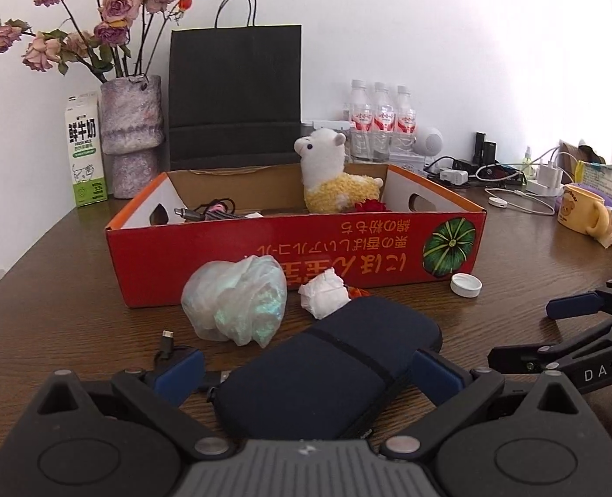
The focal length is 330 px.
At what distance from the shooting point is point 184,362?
11.4 centimetres

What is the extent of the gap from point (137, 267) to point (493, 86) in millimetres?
1041

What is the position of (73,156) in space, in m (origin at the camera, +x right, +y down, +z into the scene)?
(-0.464, -0.192, 0.512)

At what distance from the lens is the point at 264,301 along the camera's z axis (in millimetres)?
194

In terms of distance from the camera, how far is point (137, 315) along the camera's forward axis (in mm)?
238

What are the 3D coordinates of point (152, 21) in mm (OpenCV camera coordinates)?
(-333, -504, 525)

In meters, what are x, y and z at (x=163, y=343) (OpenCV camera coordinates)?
(-0.096, 0.063, 0.198)

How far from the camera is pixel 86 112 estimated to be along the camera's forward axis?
498mm

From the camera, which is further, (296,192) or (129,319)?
(296,192)

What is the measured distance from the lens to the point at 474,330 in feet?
0.745

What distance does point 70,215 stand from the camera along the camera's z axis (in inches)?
19.83

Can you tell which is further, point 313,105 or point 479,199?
point 313,105

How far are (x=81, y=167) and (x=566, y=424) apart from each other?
28.83 inches

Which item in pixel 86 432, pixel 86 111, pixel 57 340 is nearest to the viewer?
pixel 86 432

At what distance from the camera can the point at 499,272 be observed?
0.314m

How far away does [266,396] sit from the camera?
0.140 metres

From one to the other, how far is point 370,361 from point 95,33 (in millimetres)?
596

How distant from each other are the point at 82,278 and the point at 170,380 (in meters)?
0.269

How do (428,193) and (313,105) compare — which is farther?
(313,105)

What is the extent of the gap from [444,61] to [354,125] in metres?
0.384

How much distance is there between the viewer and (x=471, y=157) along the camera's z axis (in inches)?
34.29

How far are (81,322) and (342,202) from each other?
0.331 meters

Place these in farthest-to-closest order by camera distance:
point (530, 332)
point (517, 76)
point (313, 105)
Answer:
point (517, 76)
point (313, 105)
point (530, 332)
